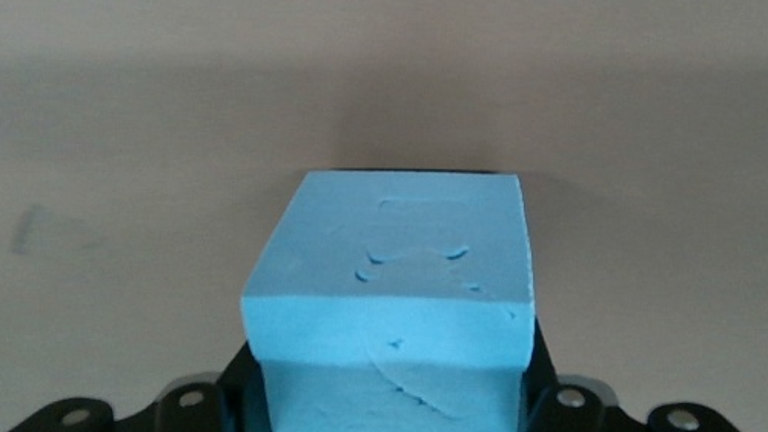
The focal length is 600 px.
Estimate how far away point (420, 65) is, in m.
0.173
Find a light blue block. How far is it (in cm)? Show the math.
Pixel: (389, 300)
Endpoints: (248, 336), (532, 336)
Size in pixels = 532 - 248 = 284 px
Actual size ~ 5.9 cm
Distance from the camera = focal length * actual size / size in pixels = 600 * 5.9 / 284 = 12.5 cm
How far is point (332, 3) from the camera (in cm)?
16.9
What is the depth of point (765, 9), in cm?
16.7
